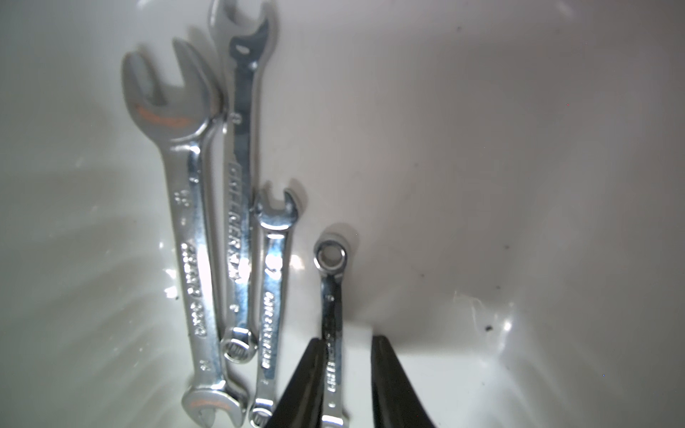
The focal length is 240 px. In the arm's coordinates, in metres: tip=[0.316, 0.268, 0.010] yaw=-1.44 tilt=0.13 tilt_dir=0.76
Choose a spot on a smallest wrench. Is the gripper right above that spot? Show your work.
Smallest wrench: pixel (330, 296)
Spot straight below the gripper: (344, 350)
Offset right in the picture ~ -0.005 m
Offset up in the picture ~ 0.026 m
Picture right, in the arm's axes = (cos(yaw), sin(yaw)) = (cos(-1.44), sin(-1.44)) = (0.130, -0.991)
Picture up, in the arm's axes = (-sin(yaw), cos(yaw)) = (0.991, 0.130)
Move = offset right * picture right + offset up * picture up = -0.005 * (0.130, -0.991) + 0.026 * (0.991, 0.130) = (0.025, 0.008) m
Target = tip + move = (0.316, 0.268) + (0.025, 0.008) = (0.341, 0.276) m
Distance to move = sqrt(0.025**2 + 0.008**2) = 0.026 m
Lined up (within 0.02 m)? 0.026 >= 0.02, so no
